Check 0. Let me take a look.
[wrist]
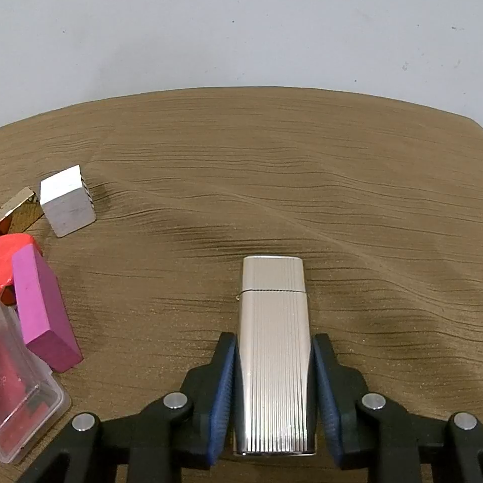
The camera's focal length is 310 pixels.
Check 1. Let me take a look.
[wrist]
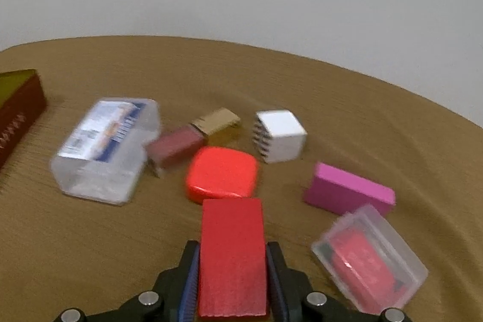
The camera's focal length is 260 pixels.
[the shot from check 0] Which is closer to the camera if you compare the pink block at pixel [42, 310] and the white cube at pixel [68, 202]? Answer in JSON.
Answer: {"answer": "pink block"}
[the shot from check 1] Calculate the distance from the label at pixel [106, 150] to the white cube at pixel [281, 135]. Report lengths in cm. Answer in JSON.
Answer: {"answer_cm": 13.1}
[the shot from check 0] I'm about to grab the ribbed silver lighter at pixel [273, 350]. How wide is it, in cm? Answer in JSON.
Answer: {"answer_cm": 2.6}
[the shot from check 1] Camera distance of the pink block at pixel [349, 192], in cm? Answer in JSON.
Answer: {"answer_cm": 16.2}
